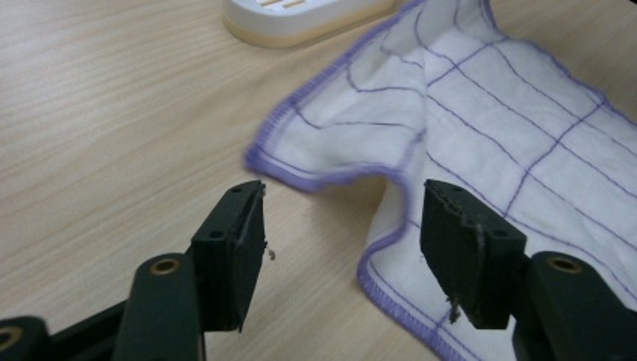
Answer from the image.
Depth estimate for the point at (89, 39), please. [m] Answer in a sentence. -> The camera is 0.20 m from the point at (89, 39).
Depth estimate for the point at (480, 44), please. [m] Answer in a sentence. -> The camera is 0.28 m from the point at (480, 44).
Depth estimate for the point at (57, 148), please. [m] Answer in a sentence. -> The camera is 0.16 m from the point at (57, 148).
Depth estimate for the point at (298, 310), please. [m] Answer in a sentence. -> The camera is 0.14 m from the point at (298, 310).
Depth estimate for the point at (215, 59), please. [m] Answer in a sentence. -> The camera is 0.21 m from the point at (215, 59).
